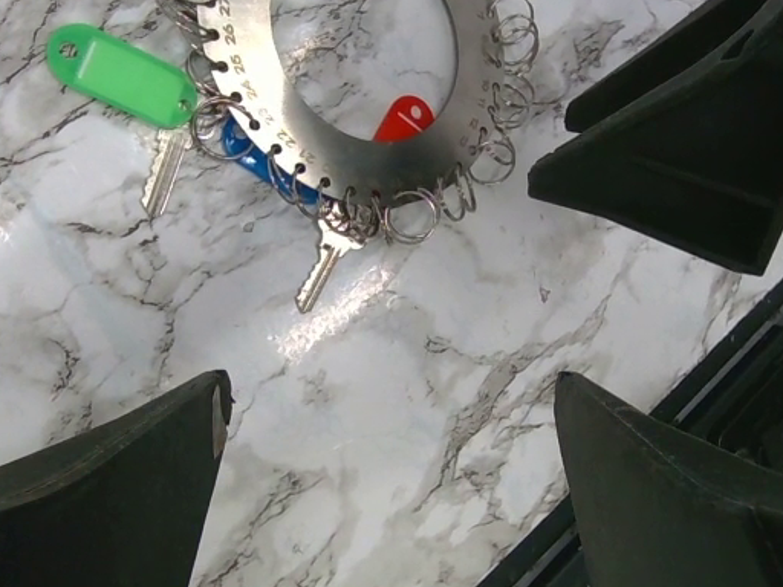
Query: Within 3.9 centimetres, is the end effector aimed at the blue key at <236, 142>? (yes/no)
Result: no
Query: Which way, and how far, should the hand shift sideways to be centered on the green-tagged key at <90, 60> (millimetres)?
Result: 105 millimetres left
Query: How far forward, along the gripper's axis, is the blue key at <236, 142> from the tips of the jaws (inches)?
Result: approximately 4.6 inches
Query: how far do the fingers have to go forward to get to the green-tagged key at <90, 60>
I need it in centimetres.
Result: approximately 11.5 centimetres
